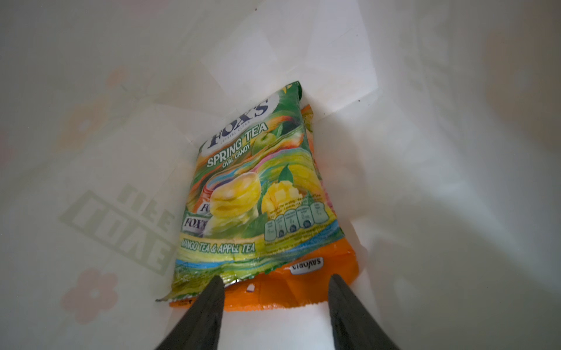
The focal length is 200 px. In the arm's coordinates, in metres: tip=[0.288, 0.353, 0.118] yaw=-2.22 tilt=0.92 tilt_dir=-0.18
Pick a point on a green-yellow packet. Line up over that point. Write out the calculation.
Green-yellow packet: pixel (252, 188)
Where the gripper would land: (302, 275)
Offset right in the picture: about -0.035 m
Offset up in the picture: about 0.056 m
Picture right, in the arm's axes = (cos(yaw), sin(yaw)) = (cos(-2.22), sin(-2.22)) = (-0.605, -0.797)
Picture up, in the arm's axes = (-sin(yaw), cos(yaw)) = (0.797, -0.605)
Move = offset right * picture right + offset up * picture up = -0.035 * (-0.605, -0.797) + 0.056 * (0.797, -0.605) = (0.066, -0.006) m
Goal = tip + move = (0.288, 0.353) + (0.066, -0.006) = (0.354, 0.347) m
Distance to move = sqrt(0.066^2 + (-0.006)^2) = 0.066 m
Lined up to begin with (within 0.02 m)? 0.066 >= 0.02, so no
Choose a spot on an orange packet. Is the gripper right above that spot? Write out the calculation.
Orange packet: pixel (318, 272)
Where the gripper would land: (302, 275)
Offset right in the picture: about 0.010 m
Offset up in the picture: about 0.001 m
Picture right, in the arm's axes = (cos(yaw), sin(yaw)) = (cos(-2.22), sin(-2.22)) = (-0.605, -0.797)
Picture up, in the arm's axes = (-sin(yaw), cos(yaw)) = (0.797, -0.605)
Move = offset right * picture right + offset up * picture up = 0.010 * (-0.605, -0.797) + 0.001 * (0.797, -0.605) = (-0.005, -0.009) m
Goal = tip + move = (0.288, 0.353) + (-0.005, -0.009) = (0.283, 0.344) m
Distance to move = sqrt((-0.005)^2 + (-0.009)^2) = 0.010 m
Lined up (within 0.02 m)? 0.010 < 0.02, so yes
